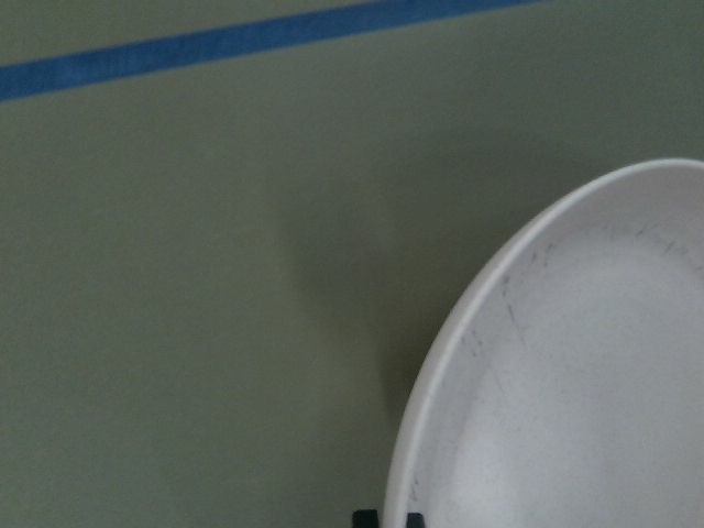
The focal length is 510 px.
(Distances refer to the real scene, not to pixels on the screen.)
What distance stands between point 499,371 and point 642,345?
0.068 meters

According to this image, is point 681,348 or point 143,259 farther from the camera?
point 681,348

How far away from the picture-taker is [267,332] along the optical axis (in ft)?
0.588

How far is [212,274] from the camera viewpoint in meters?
0.177

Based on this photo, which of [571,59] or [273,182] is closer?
[273,182]

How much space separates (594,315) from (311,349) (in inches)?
4.21

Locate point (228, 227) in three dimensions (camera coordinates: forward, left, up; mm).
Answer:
(179, 43, 14)

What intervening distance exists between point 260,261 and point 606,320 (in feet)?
0.434

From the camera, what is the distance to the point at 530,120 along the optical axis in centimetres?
20.4

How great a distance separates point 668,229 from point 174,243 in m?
0.182

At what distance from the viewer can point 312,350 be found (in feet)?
0.600

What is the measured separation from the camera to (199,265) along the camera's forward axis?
17.6 cm

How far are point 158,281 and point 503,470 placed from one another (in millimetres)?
134

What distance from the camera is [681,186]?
0.179 m

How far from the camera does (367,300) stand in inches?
7.42

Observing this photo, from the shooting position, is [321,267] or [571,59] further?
[571,59]

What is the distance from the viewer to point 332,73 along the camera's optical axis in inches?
7.39

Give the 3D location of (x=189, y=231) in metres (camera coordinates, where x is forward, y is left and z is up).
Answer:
(0.176, 0.056, 0.012)

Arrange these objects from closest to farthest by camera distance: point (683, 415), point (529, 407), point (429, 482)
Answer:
point (429, 482), point (529, 407), point (683, 415)

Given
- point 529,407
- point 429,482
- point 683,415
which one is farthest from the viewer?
point 683,415

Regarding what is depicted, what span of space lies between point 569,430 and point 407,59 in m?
0.150

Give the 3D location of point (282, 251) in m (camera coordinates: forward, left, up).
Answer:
(0.182, 0.025, 0.006)

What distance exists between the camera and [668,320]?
0.204 metres
